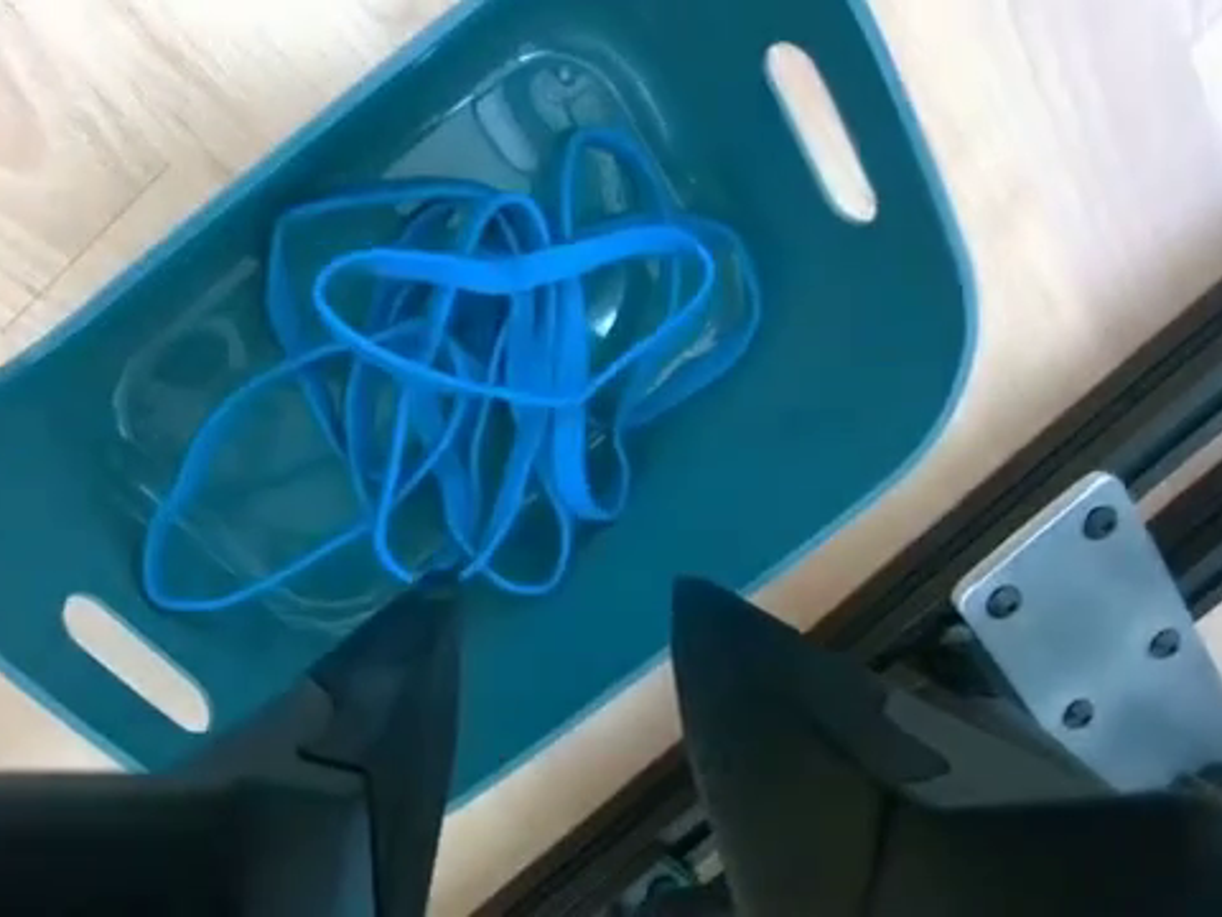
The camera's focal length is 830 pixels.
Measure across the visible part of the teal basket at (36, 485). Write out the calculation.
Actual span ~ 15.4 cm
Edge pixels: (66, 716), (894, 77)
Span in pixels = sqrt((894 - 66)**2 + (716 - 77)**2) = 1046 px
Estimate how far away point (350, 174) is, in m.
0.159
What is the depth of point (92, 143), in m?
0.151
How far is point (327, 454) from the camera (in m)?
0.178
